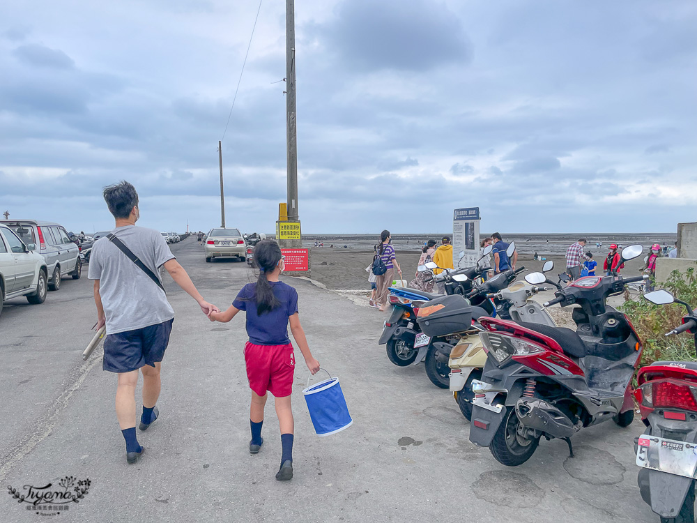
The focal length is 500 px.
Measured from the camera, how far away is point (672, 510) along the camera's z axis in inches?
107

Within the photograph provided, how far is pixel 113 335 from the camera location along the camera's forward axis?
383 cm

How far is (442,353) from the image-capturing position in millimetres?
5637

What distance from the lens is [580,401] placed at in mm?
4000

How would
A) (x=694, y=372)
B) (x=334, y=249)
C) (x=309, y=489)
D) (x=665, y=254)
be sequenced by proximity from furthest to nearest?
(x=334, y=249) → (x=665, y=254) → (x=309, y=489) → (x=694, y=372)

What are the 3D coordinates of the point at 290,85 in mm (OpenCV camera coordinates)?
(-2079, -6288, 17797)

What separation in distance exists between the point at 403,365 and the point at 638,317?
10.0 ft

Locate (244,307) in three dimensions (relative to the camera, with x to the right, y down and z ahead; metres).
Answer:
(-0.76, 0.33, 3.62)

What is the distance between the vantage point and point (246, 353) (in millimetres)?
3697

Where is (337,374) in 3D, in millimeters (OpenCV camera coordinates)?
(-137, 1434, 6309)

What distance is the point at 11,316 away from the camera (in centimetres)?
1009

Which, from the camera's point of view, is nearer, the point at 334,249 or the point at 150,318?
the point at 150,318

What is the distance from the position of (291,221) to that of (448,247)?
24.6ft

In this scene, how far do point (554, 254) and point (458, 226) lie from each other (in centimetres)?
3903

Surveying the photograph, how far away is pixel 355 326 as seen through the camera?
9461 mm

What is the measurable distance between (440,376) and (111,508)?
12.1 ft

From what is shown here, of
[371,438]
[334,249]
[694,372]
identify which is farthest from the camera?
[334,249]

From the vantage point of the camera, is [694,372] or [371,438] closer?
[694,372]

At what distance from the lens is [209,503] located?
3279mm

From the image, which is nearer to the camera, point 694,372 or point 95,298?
point 694,372

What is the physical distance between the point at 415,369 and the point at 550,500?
11.0 feet

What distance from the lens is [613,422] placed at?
4832 millimetres

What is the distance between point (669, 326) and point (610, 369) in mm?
2383
